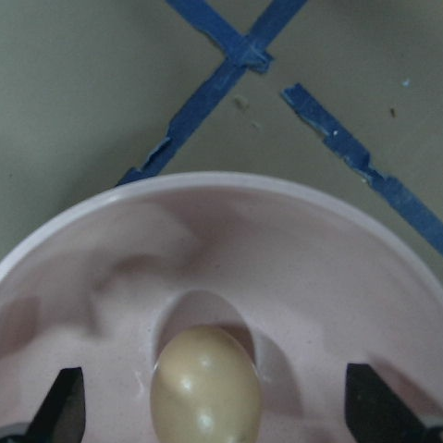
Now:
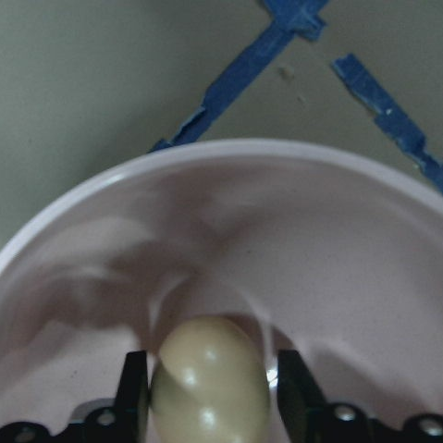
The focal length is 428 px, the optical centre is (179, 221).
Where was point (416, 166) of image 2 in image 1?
[364, 180]
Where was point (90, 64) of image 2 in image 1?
[63, 103]
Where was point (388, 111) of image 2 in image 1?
[335, 132]
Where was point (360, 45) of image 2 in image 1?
[305, 76]
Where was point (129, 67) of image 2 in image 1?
[99, 104]
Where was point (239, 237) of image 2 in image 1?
[207, 253]
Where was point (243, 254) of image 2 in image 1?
[213, 269]
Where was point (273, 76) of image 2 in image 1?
[229, 106]
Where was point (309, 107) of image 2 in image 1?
[264, 132]
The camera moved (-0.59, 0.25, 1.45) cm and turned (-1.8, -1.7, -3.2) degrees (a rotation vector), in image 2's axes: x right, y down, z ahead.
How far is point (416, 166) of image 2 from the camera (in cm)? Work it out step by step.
In image 1: (364, 180)
Lens distortion: small
With the camera's turn undone = (364, 180) rotated by (1.8, 1.7, 3.2) degrees = (382, 177)
Disparity in x = 382 − 416 = -34 px
Pixels from centre = 382 − 179 = 203 px
Depth = (focal length × move right − pixels from centre × move ahead) ÷ disparity = (428 × (-0.59) − 203 × 1.45) ÷ (-34) = (-252.52 − 294.35) ÷ (-34) = -546.87 ÷ (-34) = 16.1 cm
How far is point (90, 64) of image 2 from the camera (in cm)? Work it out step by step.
In image 1: (63, 103)
Lens distortion: small
With the camera's turn undone = (63, 103) rotated by (1.8, 1.7, 3.2) degrees = (83, 83)
Disparity in y = 83 − 64 = 19 px
Pixels from centre = 83 − 221 = -138 px
Depth = (focal length × move down − pixels from centre × move ahead) ÷ disparity = (428 × 0.25 − (-138) × 1.45) ÷ 19 = (107 − (-200.1)) ÷ 19 = 307.1 ÷ 19 = 16.2 cm
